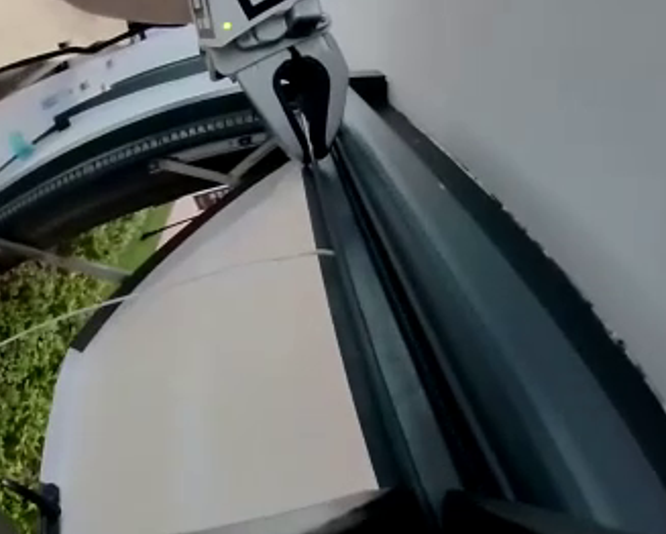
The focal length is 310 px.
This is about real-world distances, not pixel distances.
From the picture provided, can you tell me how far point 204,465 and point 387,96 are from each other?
23.79 inches

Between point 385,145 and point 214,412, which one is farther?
point 214,412

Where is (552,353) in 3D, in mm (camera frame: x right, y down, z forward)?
(87, 32, 98)

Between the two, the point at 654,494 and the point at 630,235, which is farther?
the point at 630,235

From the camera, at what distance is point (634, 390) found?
0.10 metres

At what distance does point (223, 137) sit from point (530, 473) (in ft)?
1.94

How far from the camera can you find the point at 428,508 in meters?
0.09

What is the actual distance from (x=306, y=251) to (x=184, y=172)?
0.990 ft

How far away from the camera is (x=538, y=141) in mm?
187

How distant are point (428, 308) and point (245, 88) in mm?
251

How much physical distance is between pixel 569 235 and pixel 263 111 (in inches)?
10.54

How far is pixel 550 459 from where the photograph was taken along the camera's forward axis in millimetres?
75

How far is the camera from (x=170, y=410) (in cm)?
37.6

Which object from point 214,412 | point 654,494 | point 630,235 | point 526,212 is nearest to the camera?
point 654,494

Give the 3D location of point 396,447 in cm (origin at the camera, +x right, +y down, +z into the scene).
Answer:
(2.3, 7.3, 10.9)

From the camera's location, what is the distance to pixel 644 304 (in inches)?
4.33

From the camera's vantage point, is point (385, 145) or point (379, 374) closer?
point (379, 374)

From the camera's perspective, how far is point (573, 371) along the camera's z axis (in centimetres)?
8.9

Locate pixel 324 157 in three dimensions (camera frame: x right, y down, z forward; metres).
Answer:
(-0.010, -0.105, 0.307)

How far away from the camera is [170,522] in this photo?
26.8 cm

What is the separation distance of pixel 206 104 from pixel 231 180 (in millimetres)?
133

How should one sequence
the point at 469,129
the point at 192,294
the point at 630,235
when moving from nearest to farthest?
the point at 630,235 < the point at 469,129 < the point at 192,294

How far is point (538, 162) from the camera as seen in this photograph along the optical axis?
19.0cm
